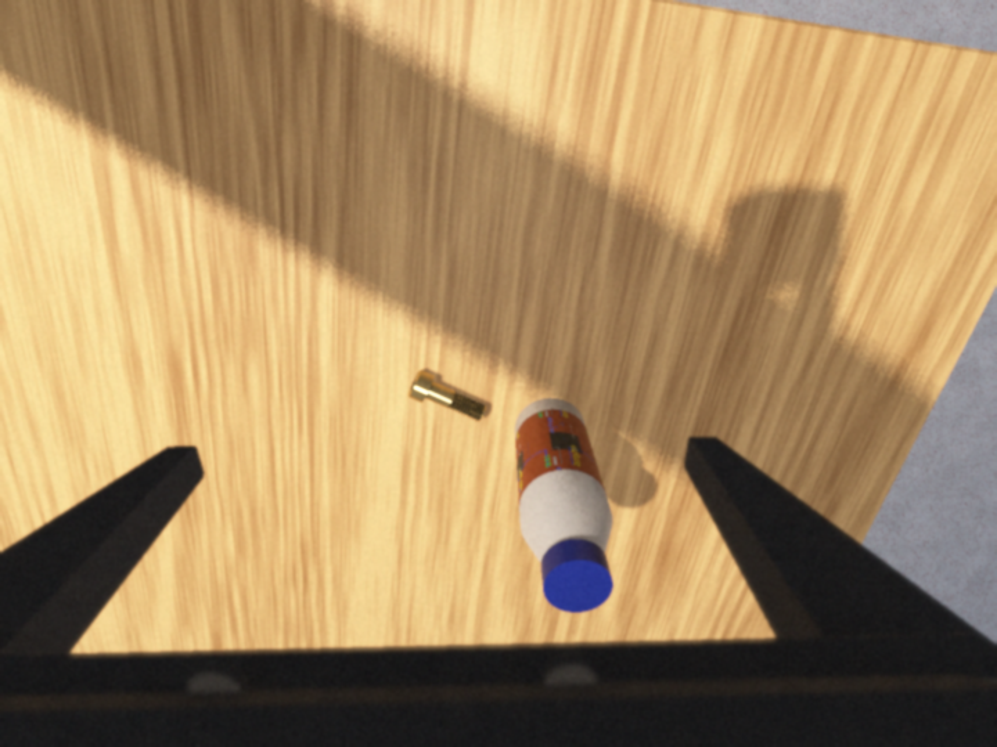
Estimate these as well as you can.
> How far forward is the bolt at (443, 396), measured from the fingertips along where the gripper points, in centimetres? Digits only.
19.6
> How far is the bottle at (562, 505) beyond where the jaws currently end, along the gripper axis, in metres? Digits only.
0.108
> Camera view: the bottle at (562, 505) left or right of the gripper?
right
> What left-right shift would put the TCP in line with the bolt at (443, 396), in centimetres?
left 1.9
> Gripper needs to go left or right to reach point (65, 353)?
left
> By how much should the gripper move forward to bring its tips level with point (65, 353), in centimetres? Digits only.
21.4
